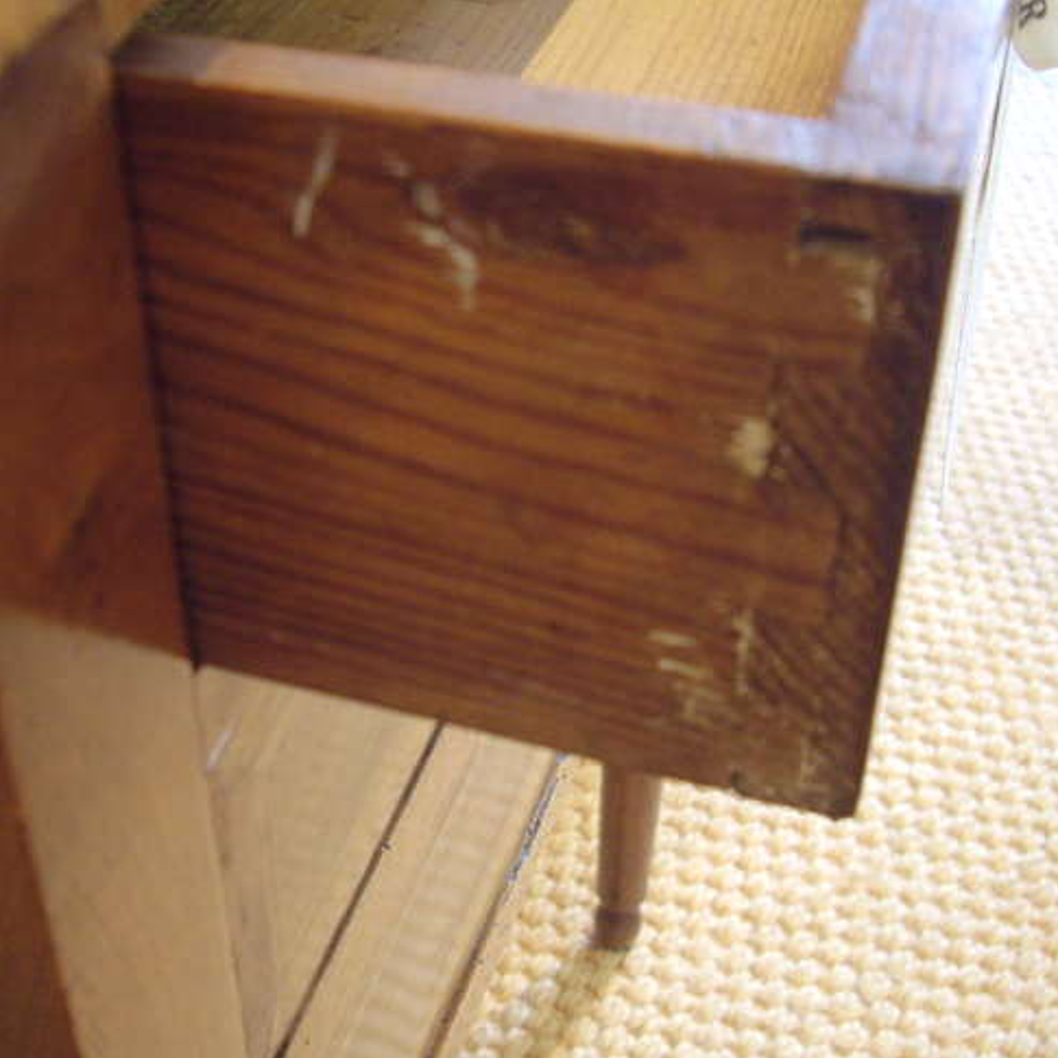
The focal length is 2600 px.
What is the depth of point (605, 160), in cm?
48.2
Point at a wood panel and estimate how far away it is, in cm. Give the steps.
Position in the image: (537, 426)
Opposite edges: (145, 249), (891, 576)
Size in pixels = √((891 - 145)² + (576 - 249)²) = 815 px
Physical size ≈ 16.1 cm
Distance from the camera = focal length × physical size / size in pixels = 2600 × 16.1 / 815 = 51.4 cm
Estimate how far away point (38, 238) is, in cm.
48.0
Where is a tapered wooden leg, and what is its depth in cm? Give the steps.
Position in the image: (624, 854)
Opposite edges: (614, 947), (633, 771)
Size in pixels = √((633 - 614)² + (947 - 771)²) = 177 px
Physical size ≈ 7.0 cm
Distance from the camera = focal length × physical size / size in pixels = 2600 × 7.0 / 177 = 102.8 cm
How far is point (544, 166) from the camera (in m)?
0.486
